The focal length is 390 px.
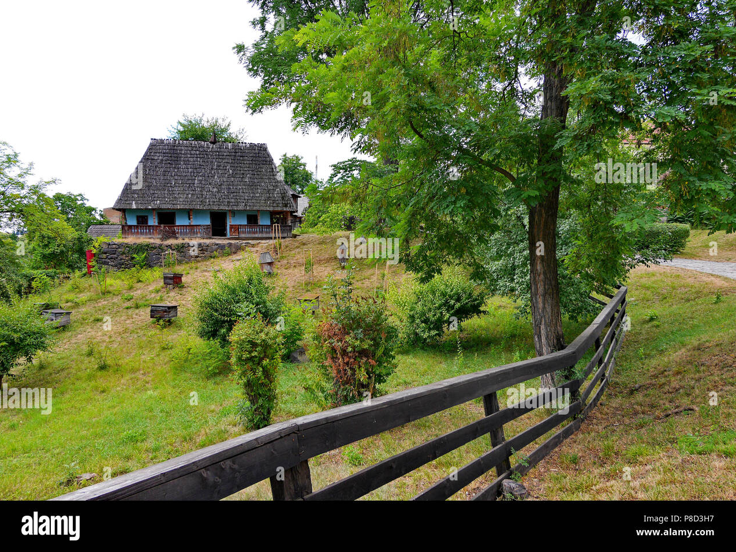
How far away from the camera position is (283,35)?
5.83 meters

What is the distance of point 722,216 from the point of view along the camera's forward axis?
11.9 feet

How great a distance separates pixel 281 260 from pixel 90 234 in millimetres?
33549

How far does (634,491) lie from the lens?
305 cm

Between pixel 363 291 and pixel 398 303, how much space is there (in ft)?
15.7

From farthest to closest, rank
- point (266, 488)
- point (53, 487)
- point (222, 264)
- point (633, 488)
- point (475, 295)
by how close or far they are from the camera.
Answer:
point (222, 264) > point (475, 295) > point (53, 487) > point (266, 488) > point (633, 488)

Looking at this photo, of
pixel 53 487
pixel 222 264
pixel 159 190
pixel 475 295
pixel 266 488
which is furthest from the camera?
pixel 159 190

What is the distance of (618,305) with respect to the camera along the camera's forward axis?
28.4ft

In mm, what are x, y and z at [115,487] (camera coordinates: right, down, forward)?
(-864, 722, 1344)

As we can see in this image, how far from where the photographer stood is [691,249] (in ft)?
72.6

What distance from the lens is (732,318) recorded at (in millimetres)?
8445

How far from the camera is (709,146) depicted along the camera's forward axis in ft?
13.0

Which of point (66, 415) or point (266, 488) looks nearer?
point (266, 488)

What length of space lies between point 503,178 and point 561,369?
3772 millimetres

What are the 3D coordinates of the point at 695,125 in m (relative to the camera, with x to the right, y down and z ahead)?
(3.39, -1.56, 4.07)

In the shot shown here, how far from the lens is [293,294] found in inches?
713

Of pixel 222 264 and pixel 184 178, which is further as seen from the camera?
pixel 184 178

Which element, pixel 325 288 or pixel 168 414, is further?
pixel 168 414

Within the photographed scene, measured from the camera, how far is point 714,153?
3904 mm

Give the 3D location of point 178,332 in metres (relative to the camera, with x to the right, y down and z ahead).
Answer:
(-7.19, 2.15, 14.86)

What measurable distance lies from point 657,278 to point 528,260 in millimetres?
8940

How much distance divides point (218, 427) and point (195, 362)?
5486 millimetres

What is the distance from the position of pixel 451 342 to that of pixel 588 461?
869 cm
